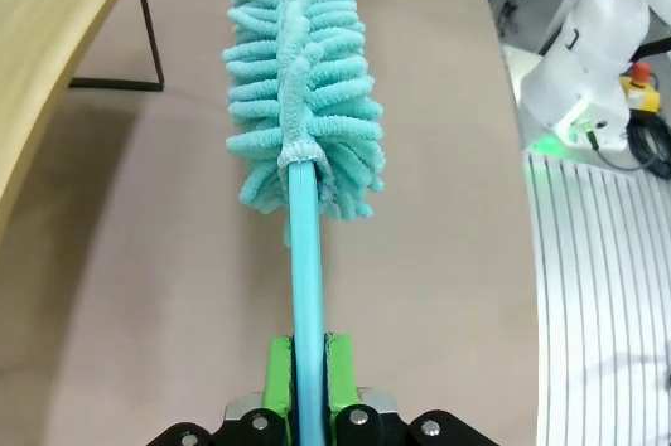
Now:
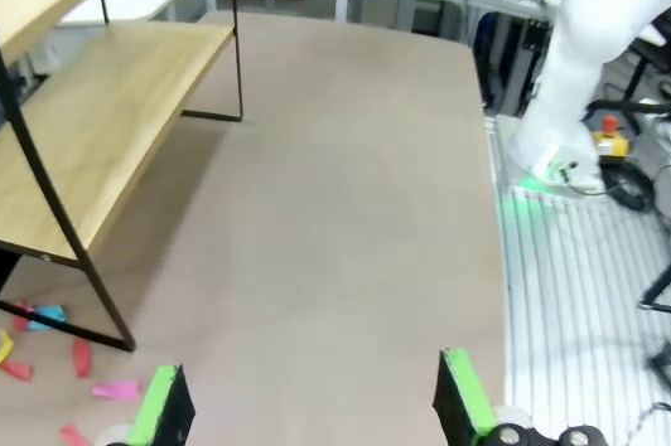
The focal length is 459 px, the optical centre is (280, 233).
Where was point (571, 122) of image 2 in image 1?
[609, 77]
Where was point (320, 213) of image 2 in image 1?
[286, 253]
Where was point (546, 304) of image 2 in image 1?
[570, 317]
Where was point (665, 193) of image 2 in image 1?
out of view
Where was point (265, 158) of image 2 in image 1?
[200, 155]
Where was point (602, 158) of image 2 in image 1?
[631, 113]
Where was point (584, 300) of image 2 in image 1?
[611, 307]
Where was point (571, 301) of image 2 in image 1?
[597, 310]
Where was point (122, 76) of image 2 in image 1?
out of view
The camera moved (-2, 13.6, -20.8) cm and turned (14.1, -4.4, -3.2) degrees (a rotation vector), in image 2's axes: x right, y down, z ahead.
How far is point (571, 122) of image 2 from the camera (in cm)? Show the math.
Match in image 1: (609, 77)
Lens distortion: too large to triangulate
Estimated depth ~ 72.1 cm
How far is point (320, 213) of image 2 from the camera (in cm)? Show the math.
Match in image 1: (286, 253)
Lens distortion: small
With the camera's turn undone = (286, 253) rotated by (-14.1, 4.4, 3.2) degrees = (318, 371)
Parallax in y = 371 - 213 = 158 px
Pixels from centre = 371 - 233 = 138 px
Depth = (focal length * move down - pixels from centre * move ahead) / parallax = (459 * 13.6 - 138 * (-20.8)) / 158 = (6242.4 - (-2870.4)) / 158 = 9112.8 / 158 = 57.7 cm
